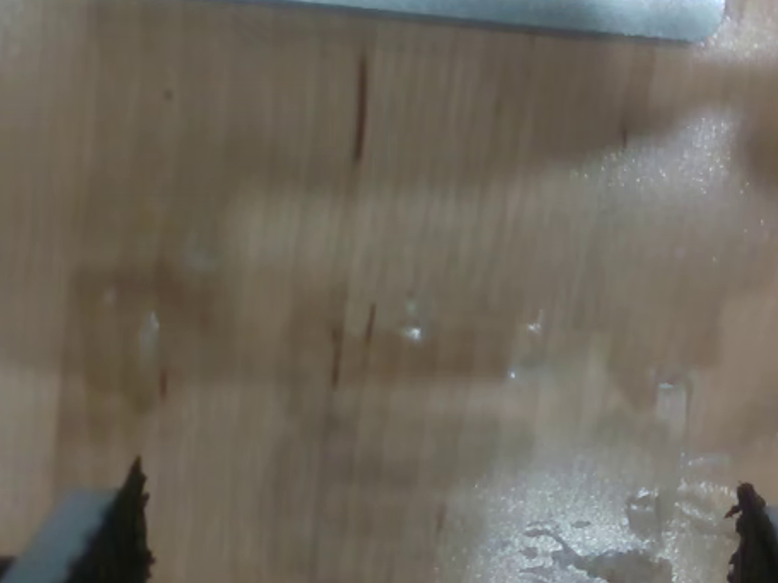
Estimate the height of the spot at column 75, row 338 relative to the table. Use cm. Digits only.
0

